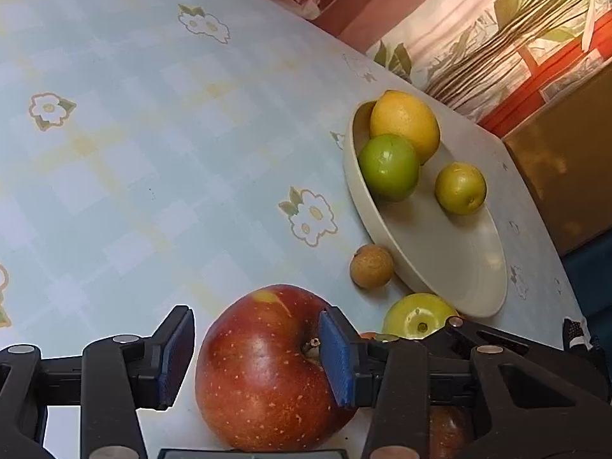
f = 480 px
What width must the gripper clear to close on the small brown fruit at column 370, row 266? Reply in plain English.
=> The small brown fruit at column 370, row 266 has a width of 2.7 centimetres.
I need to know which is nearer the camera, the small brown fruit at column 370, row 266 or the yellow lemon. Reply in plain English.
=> From the camera's viewpoint, the closer of the small brown fruit at column 370, row 266 and the yellow lemon is the small brown fruit.
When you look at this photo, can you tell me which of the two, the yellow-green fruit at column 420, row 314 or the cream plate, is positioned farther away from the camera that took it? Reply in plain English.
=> Checking the yellow-green fruit at column 420, row 314 against the cream plate, the farther from the camera turns out to be the cream plate.
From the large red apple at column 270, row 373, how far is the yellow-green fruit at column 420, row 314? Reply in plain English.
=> Taking depth into account, the large red apple and the yellow-green fruit at column 420, row 314 are 13.9 centimetres apart.
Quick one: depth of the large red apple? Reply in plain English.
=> The range from the camera to the large red apple is 13.9 centimetres.
